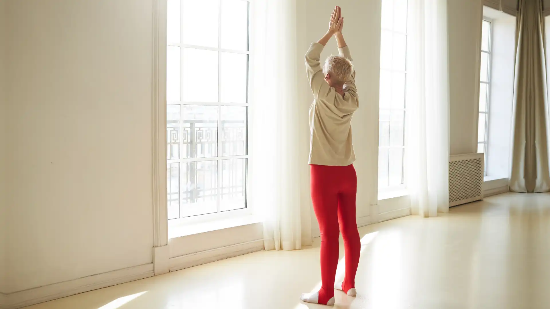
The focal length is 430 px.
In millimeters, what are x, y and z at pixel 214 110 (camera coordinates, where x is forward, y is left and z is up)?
(3520, 496, 362)

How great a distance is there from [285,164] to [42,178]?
180 cm

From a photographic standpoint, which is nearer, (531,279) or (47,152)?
(47,152)

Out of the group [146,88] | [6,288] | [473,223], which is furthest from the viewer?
[473,223]

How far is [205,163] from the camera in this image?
347 centimetres

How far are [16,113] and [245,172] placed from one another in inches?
73.0

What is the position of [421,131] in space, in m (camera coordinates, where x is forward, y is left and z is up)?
(4.95, -1.70, 0.26)

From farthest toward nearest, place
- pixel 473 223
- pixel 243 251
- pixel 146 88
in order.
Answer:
pixel 473 223 > pixel 243 251 > pixel 146 88

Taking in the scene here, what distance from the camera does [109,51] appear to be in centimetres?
269

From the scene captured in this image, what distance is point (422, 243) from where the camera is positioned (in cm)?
385

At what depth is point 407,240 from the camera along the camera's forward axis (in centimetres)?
395

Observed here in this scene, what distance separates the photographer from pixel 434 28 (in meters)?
5.06

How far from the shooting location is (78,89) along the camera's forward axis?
101 inches

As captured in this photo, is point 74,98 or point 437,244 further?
point 437,244

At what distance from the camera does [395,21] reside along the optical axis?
509 centimetres

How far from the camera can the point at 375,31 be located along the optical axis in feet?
14.8

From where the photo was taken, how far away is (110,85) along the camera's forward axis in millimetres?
2695

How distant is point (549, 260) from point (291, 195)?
82.0 inches

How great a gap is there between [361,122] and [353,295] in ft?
7.33

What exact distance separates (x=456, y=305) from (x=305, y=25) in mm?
2490

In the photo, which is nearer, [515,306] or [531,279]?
[515,306]

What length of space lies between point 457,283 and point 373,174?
1.84 m

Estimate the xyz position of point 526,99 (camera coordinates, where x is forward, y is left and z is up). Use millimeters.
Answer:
(6621, -3892, 854)
